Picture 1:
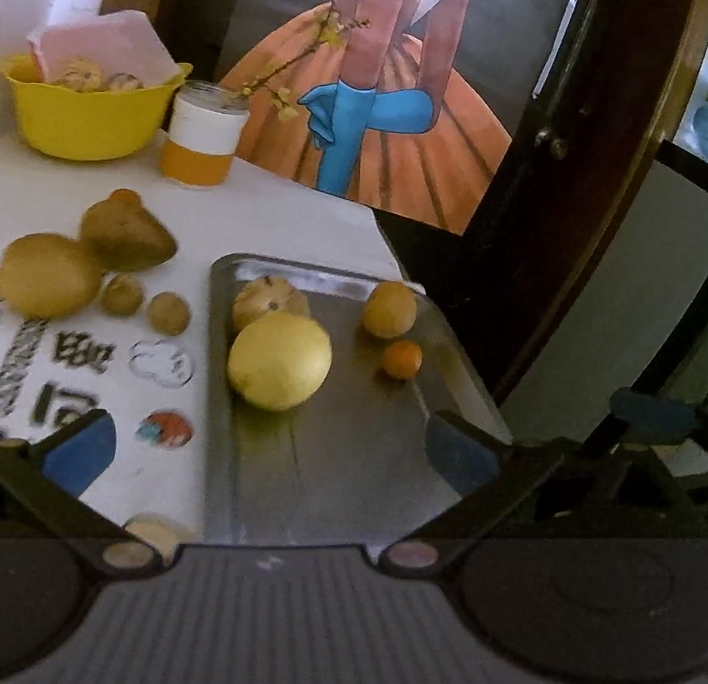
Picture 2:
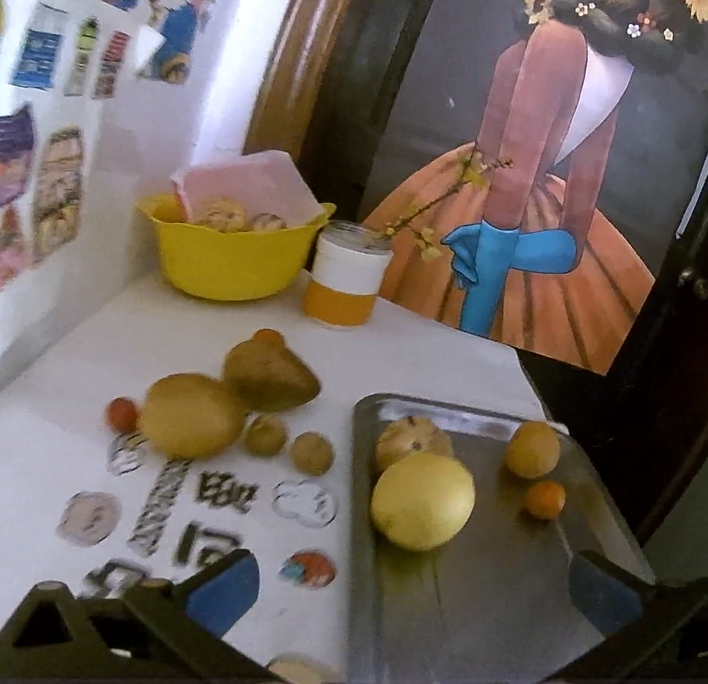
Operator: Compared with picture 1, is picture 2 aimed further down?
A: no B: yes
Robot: A
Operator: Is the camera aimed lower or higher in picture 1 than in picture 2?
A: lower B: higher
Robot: A
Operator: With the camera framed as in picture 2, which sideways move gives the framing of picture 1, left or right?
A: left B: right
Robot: B
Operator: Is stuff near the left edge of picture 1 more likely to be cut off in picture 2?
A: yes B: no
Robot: B
